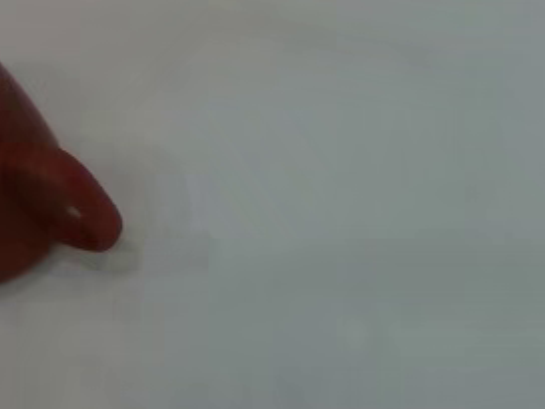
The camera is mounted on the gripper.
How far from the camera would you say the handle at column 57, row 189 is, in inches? 20.6 in.
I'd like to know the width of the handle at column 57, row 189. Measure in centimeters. 3.0 cm.
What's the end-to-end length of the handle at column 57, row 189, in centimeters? 6.2 cm.
